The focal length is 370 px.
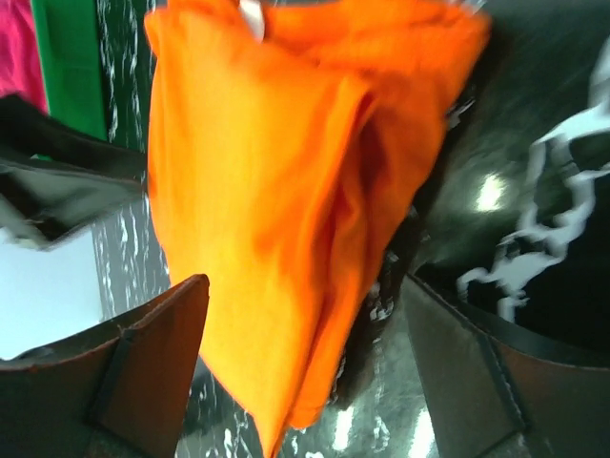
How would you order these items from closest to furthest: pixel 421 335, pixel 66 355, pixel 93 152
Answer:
pixel 66 355, pixel 421 335, pixel 93 152

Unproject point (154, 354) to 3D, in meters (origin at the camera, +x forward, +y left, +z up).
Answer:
(0.090, 0.038, -0.030)

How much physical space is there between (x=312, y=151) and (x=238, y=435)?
0.28 meters

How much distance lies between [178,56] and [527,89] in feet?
0.59

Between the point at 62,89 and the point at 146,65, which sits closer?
the point at 146,65

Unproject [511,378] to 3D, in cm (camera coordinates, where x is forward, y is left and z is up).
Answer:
(6.5, -3.6, -2.6)

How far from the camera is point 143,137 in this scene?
1.236 ft

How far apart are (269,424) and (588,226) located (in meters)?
0.16

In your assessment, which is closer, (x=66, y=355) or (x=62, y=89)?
(x=66, y=355)

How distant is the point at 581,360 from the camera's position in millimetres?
65

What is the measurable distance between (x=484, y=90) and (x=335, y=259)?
0.08 meters

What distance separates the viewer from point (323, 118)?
13.0 cm

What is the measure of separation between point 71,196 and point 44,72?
0.744 ft

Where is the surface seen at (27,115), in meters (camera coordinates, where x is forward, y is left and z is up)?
(0.294, 0.225, 0.094)

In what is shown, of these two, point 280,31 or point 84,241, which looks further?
point 84,241

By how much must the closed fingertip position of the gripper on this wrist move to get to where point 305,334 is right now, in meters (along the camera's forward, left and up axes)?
(0.007, 0.000, -0.023)

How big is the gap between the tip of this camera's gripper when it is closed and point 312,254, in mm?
13

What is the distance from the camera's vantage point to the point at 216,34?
0.18m

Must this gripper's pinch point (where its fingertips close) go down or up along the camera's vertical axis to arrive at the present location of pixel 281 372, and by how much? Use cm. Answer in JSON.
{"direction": "down", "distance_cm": 4.5}

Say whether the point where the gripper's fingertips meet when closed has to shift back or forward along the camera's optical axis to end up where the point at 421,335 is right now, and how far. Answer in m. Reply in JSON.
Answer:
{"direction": "back", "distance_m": 0.032}

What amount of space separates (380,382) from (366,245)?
74mm

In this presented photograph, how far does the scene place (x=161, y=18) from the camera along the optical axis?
0.712 ft

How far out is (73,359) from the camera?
0.07 metres

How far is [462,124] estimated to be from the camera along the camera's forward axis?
12.5 cm

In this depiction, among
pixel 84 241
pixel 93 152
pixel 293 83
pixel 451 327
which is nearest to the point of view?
pixel 451 327

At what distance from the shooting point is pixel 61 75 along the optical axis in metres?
0.42

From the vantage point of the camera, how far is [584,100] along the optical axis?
0.10m
